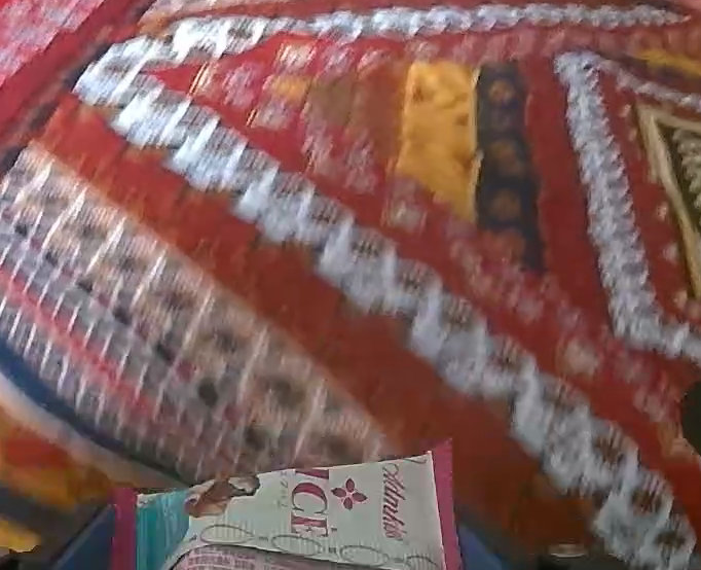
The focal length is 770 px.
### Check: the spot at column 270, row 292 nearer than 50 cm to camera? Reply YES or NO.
YES.

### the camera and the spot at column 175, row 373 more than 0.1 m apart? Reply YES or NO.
YES.

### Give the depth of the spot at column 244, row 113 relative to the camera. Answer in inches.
14.3 in.

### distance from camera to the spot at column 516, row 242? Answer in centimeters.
32.7 cm.

